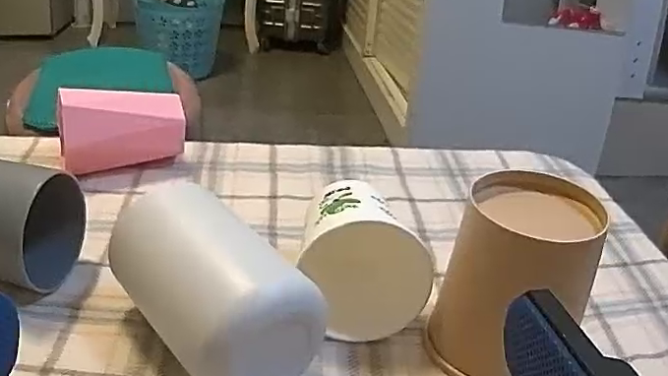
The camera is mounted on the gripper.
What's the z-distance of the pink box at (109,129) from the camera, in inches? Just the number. 17.7
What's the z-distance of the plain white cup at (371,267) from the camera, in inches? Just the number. 11.5
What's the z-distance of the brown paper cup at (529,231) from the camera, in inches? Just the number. 10.2
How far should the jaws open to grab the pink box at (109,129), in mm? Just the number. 59
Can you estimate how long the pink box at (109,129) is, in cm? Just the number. 9.9
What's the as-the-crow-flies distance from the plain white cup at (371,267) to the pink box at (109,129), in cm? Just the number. 24.0
